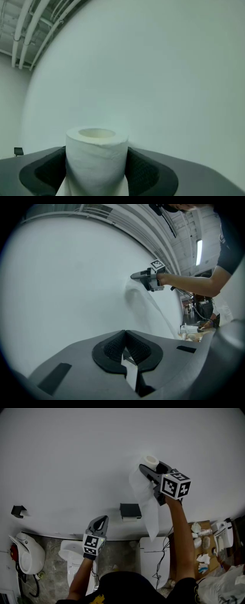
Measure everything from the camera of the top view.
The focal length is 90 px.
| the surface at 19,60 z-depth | 95 centimeters |
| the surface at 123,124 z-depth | 13 centimeters |
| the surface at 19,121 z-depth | 92 centimeters |
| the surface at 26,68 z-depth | 122 centimeters |
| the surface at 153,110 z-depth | 12 centimeters |
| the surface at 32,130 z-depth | 36 centimeters |
